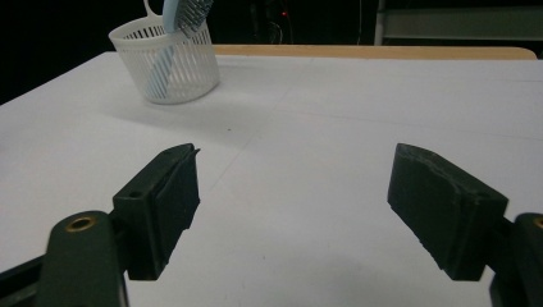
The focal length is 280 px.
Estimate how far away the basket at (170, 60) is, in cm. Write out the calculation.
Physical size ≈ 11.6 cm
Edges: (129, 71), (207, 29)
Size in pixels = √((207 - 129)² + (71 - 29)²) = 89 px
Depth = focal length × physical size / size in pixels = 280 × 11.6 / 89 = 36.5 cm
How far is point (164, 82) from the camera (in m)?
0.359
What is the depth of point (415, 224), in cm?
8.8
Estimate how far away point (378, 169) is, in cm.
23.6
